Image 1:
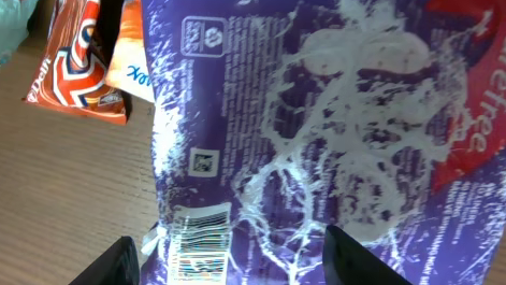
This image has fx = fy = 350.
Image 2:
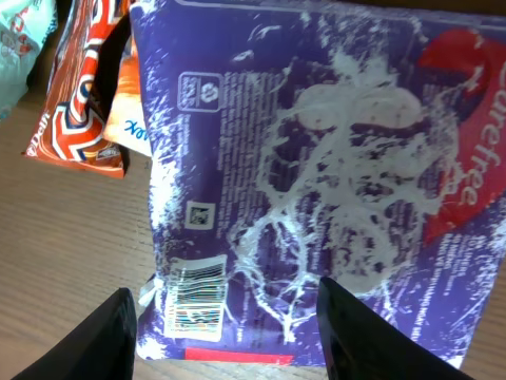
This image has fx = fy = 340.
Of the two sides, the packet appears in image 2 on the right.
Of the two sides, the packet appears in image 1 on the right.
